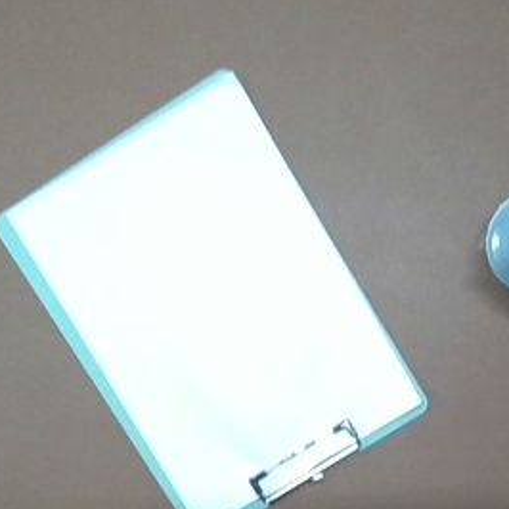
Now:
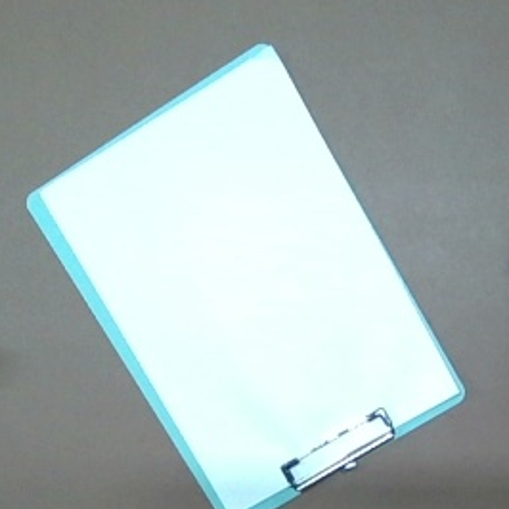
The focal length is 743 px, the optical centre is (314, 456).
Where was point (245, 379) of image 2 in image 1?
[213, 394]
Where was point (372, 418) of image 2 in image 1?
[337, 429]
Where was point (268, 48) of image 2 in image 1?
[229, 73]
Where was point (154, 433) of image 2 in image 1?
[123, 449]
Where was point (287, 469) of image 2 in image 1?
[256, 482]
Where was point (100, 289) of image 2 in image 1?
[67, 308]
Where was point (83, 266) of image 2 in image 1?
[50, 286]
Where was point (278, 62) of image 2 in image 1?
[239, 86]
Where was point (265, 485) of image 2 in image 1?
[233, 498]
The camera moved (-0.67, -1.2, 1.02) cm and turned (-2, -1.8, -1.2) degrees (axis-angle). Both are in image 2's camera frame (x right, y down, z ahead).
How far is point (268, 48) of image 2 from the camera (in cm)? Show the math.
Match in image 1: (229, 73)
Lens distortion: small
With the camera's turn undone = (229, 73) rotated by (2, 1.8, 1.2) degrees = (260, 39)
Parallax in y = 39 − 48 = -9 px, too small to triangulate
Depth ≈ 54.9 cm
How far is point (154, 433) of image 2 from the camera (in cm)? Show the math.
Match in image 1: (123, 449)
Lens distortion: small
With the camera's turn undone = (123, 449) rotated by (2, 1.8, 1.2) degrees = (148, 419)
Parallax in y = 419 − 433 = -14 px
Pixels from centre = 419 − 456 = -37 px
Depth = (focal length × move down − pixels from centre × move ahead) ÷ parallax = (743 × (-1.2) − (-37) × 1.02) ÷ (-14) = (-891.6 − (-37.74)) ÷ (-14) = -853.86 ÷ (-14) = 61.0 cm
